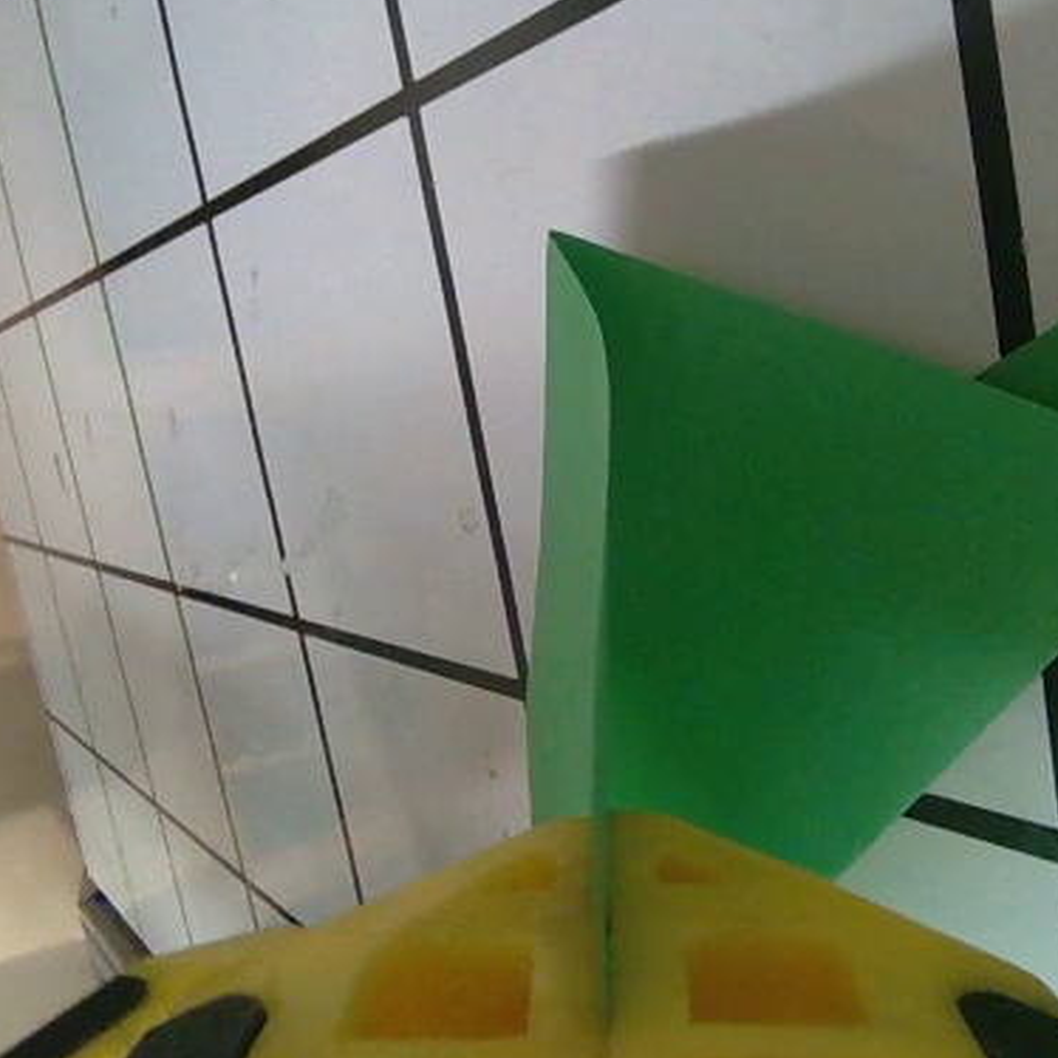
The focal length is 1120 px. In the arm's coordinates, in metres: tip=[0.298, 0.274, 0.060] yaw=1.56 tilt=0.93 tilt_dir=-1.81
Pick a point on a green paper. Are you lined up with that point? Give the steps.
Green paper: at (821, 544)
Going straight down, the gripper lands at: (871, 743)
Offset right in the image ≈ -0.005 m
Offset up in the image ≈ 0.021 m
Image right, in the arm's axes = (cos(yaw), sin(yaw)) = (cos(1.56), sin(1.56)) = (0.011, 1.000)
Image up, in the arm's axes = (-sin(yaw), cos(yaw)) = (-1.000, 0.011)
Move = offset right · image right + offset up · image up = -0.005 · (0.011, 1.000) + 0.021 · (-1.000, 0.011) = (-0.021, -0.005) m
Goal = tip + move = (0.298, 0.274) + (-0.021, -0.005) = (0.277, 0.269) m
Distance to move = √((-0.021)² + (-0.005)²) = 0.022 m
Lined up (within 0.02 m)? 0.022 ≥ 0.02, so no
